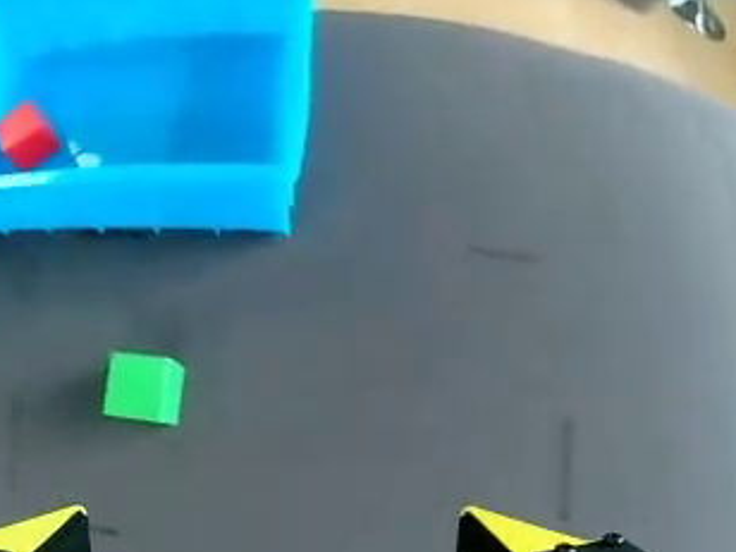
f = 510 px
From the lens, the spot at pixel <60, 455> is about 0.22 metres away.
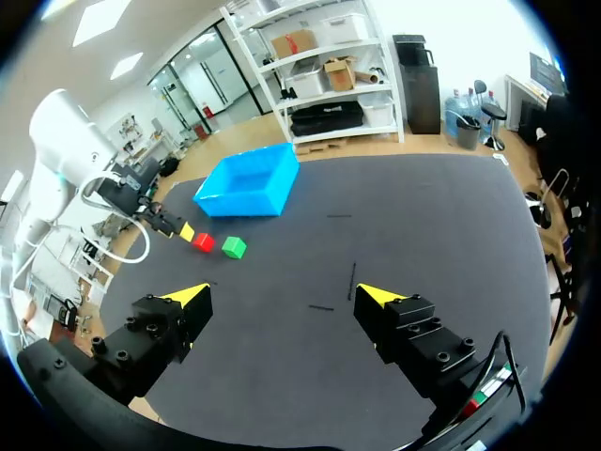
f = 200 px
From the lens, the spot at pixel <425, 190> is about 0.30 metres away.
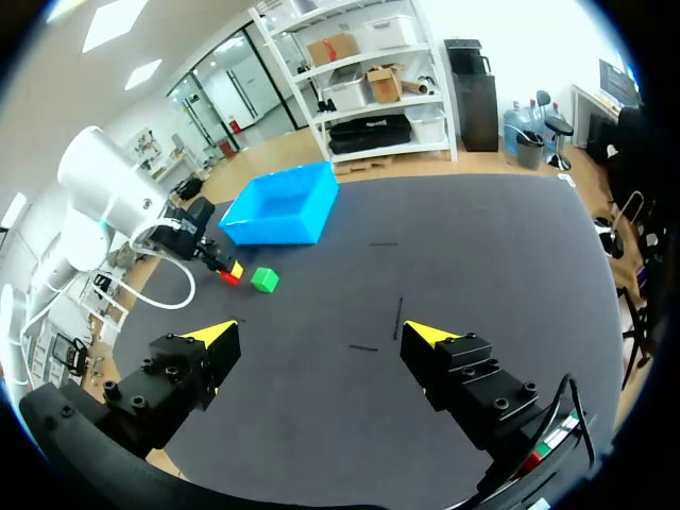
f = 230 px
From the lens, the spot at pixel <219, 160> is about 4.16 metres away.
